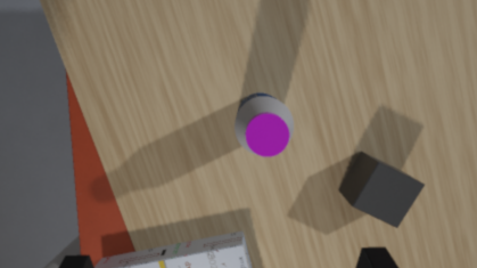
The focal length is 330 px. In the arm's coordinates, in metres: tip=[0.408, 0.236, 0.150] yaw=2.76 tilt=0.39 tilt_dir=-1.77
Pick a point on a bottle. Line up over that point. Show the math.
Bottle: at (263, 126)
Going straight down, the gripper lands at: (239, 144)
Error right in the picture ≈ 0.020 m
Error up in the picture ≈ 0.041 m
Picture right, in the arm's axes = (cos(yaw), sin(yaw)) = (cos(2.76), sin(2.76)) = (-0.928, 0.372)
Picture up, in the arm's axes = (-sin(yaw), cos(yaw)) = (-0.372, -0.928)
Move = error right × picture right + error up × picture up = 0.020 × (-0.928, 0.372) + 0.041 × (-0.372, -0.928) = (-0.034, -0.031) m
New position = tip + move = (0.408, 0.236) + (-0.034, -0.031) = (0.374, 0.205) m
Distance to move = √((-0.034)² + (-0.031)²) = 0.046 m
Lined up already (within 0.02 m)? 0.046 ≥ 0.02, so no
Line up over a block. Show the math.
Block: at (380, 189)
Going straight down, the gripper lands at: (239, 144)
Error right in the picture ≈ 0.138 m
Error up in the picture ≈ -0.036 m
Picture right, in the arm's axes = (cos(yaw), sin(yaw)) = (cos(2.76), sin(2.76)) = (-0.928, 0.372)
Picture up, in the arm's axes = (-sin(yaw), cos(yaw)) = (-0.372, -0.928)
Move = error right × picture right + error up × picture up = 0.138 × (-0.928, 0.372) + (-0.036) × (-0.372, -0.928) = (-0.115, 0.085) m
New position = tip + move = (0.408, 0.236) + (-0.115, 0.085) = (0.293, 0.321) m
Distance to move = √((-0.115)² + 0.085²) = 0.143 m
Lined up already (within 0.02 m)? 0.143 ≥ 0.02, so no
